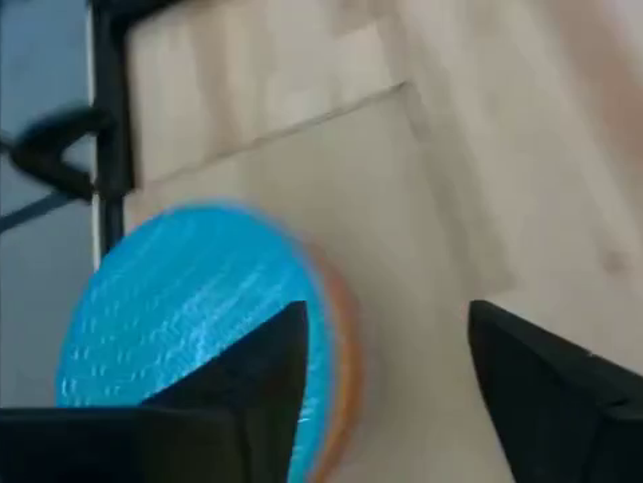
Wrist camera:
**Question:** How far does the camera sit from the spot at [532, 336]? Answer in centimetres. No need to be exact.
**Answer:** 8

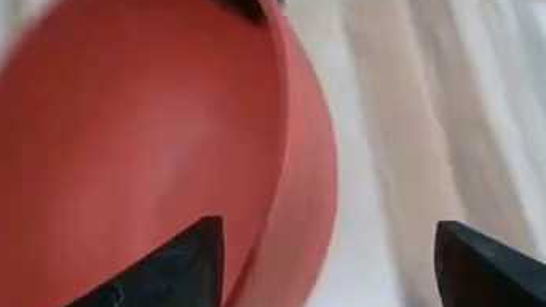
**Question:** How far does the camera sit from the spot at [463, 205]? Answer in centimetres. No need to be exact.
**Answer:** 26

